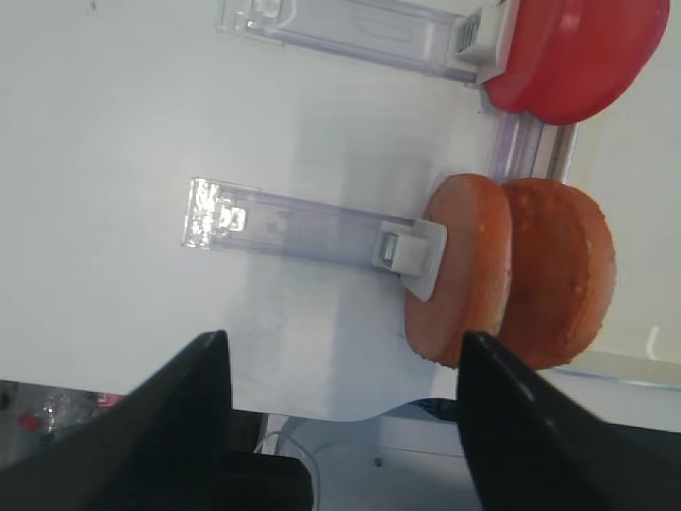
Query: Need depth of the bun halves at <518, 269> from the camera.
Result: Approximately 25.4 centimetres.
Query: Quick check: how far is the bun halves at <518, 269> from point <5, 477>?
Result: Somewhere around 22.9 centimetres.
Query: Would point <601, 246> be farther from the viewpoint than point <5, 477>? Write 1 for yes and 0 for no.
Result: 1
